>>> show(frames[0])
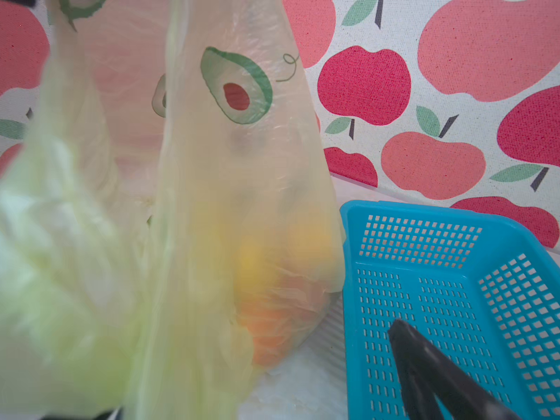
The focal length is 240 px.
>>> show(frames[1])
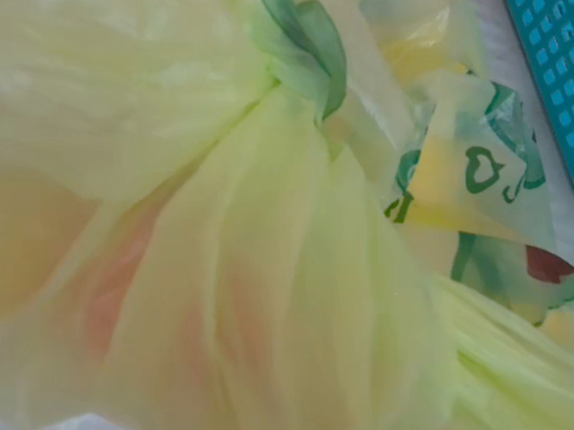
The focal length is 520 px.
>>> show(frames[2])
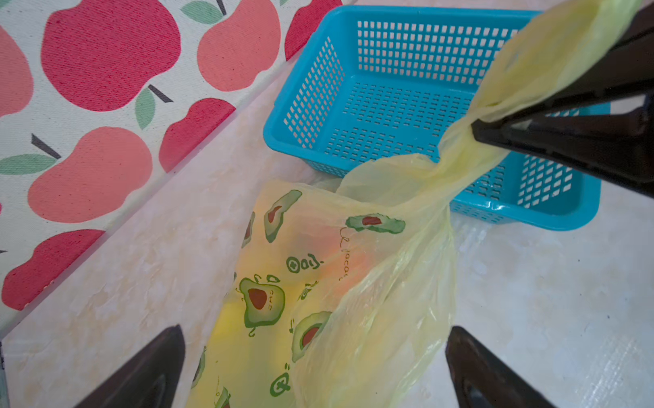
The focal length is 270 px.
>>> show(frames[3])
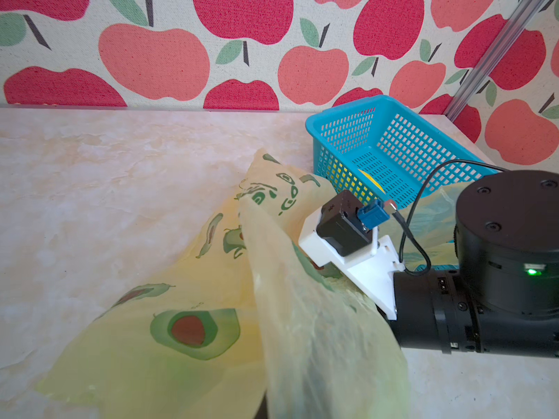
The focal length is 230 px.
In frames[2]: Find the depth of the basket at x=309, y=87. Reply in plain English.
Looks like 40.2 cm.

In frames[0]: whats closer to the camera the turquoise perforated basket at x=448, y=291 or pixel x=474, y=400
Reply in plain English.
Pixel x=474, y=400 is nearer the lens.

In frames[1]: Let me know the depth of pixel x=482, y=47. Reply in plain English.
26.1 cm from the camera.

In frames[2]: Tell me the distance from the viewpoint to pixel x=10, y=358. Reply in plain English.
Roughly 42.3 cm.

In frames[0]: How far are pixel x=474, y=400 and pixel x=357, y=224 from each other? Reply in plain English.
About 32.3 cm.

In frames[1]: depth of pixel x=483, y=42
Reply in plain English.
Estimated at 26.6 cm.

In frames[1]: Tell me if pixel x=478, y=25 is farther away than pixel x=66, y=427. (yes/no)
Yes

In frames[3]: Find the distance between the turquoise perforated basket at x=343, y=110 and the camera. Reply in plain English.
42.3 cm, roughly.

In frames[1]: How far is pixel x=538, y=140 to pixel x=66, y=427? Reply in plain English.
I get 24.9 cm.

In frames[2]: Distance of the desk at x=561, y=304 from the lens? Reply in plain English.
It's about 31.1 cm away.

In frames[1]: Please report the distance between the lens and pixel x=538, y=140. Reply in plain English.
26.3 cm from the camera.

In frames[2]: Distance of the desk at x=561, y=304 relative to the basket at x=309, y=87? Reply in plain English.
About 39.7 cm apart.

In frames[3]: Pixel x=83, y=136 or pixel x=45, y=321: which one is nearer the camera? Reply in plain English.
Pixel x=45, y=321 is closest.

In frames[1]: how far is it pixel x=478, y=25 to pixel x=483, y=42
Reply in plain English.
Somewhere around 0.9 cm.

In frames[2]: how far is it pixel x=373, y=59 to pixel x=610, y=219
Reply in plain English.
37.3 cm or so.

